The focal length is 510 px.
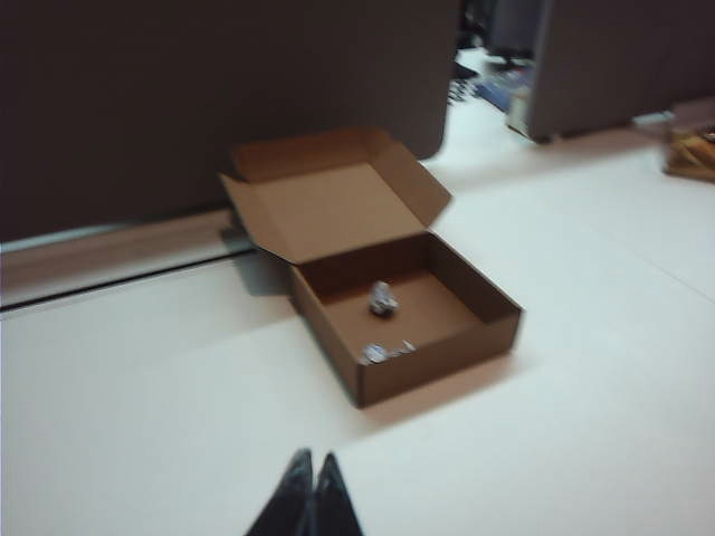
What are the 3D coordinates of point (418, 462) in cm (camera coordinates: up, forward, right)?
(-18.0, 47.2, 4.8)

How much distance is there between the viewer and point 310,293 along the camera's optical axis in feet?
1.89

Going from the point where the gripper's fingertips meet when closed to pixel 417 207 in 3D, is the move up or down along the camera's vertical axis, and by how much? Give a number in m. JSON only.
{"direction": "up", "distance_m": 0.128}

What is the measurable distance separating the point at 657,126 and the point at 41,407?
1320 mm

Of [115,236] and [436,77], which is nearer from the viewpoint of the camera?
[115,236]

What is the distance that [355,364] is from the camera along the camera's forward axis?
48.9cm

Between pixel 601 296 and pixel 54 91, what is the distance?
75.5 centimetres

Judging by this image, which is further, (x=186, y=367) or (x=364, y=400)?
(x=186, y=367)

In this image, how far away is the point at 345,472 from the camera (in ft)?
1.52

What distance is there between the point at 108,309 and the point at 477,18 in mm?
1384

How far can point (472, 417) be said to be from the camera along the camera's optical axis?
0.52 metres

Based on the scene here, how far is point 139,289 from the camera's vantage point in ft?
2.19

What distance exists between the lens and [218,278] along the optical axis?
0.69m

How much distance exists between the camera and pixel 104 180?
73.1cm

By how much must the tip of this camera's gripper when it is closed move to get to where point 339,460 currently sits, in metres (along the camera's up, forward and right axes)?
(-0.140, 0.378, -0.017)

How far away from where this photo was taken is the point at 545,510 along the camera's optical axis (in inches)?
17.24

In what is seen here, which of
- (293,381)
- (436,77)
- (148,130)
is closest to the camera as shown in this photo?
(293,381)

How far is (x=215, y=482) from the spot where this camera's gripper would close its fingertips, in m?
0.41

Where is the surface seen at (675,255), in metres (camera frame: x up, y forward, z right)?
(0.021, 0.769, 0.465)

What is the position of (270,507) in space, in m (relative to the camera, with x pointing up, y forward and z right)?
(-0.038, 0.080, -0.015)

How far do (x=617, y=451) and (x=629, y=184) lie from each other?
62.9 centimetres

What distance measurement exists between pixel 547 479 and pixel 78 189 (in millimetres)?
698

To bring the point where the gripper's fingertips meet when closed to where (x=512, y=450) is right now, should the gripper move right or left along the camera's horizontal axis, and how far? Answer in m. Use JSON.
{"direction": "right", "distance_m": 0.148}

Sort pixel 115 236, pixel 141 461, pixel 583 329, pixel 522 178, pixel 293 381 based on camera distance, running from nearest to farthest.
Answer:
pixel 141 461
pixel 293 381
pixel 583 329
pixel 115 236
pixel 522 178

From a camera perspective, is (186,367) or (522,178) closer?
(186,367)

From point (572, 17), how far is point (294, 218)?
683mm

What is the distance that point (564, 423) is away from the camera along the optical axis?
51.4cm
